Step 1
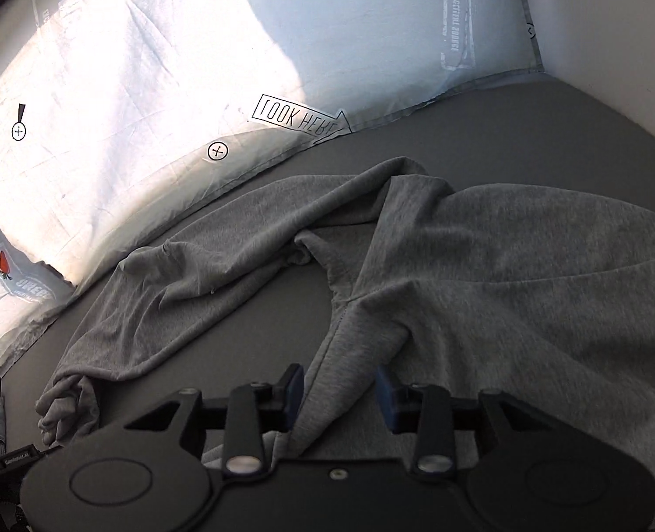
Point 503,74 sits 0.383 m from the camera.
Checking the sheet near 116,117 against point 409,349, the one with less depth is point 409,349.
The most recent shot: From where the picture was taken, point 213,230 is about 0.393 m away.
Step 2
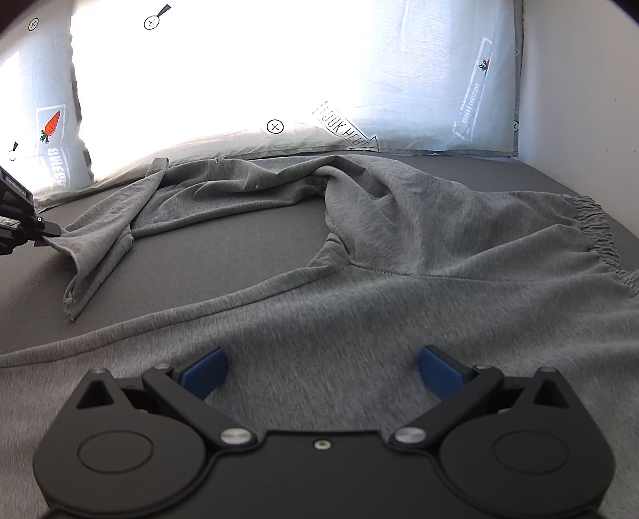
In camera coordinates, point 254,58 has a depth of 0.380 m.
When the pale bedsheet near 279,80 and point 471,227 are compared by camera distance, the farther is the pale bedsheet near 279,80.
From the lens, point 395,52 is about 0.407 m away.
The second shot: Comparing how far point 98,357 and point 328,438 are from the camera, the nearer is point 328,438.
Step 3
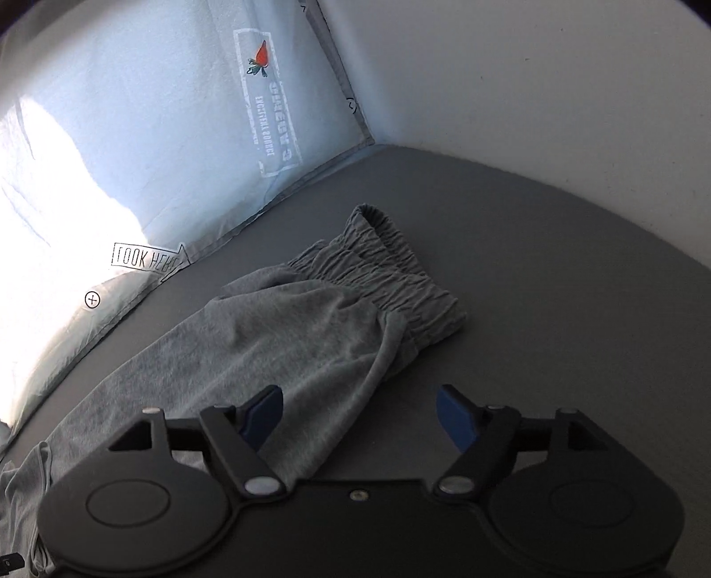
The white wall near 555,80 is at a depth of 0.194 m.
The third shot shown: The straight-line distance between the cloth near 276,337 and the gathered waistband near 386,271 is 0.095 m.
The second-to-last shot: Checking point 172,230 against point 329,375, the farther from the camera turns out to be point 172,230.
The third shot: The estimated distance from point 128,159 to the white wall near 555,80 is 0.498 m.
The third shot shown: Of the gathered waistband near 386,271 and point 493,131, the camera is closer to the gathered waistband near 386,271.
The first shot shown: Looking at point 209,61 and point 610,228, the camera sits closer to point 610,228.
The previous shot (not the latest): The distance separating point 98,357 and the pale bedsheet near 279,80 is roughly 0.481 m.
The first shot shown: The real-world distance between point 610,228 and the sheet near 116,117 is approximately 0.516 m.
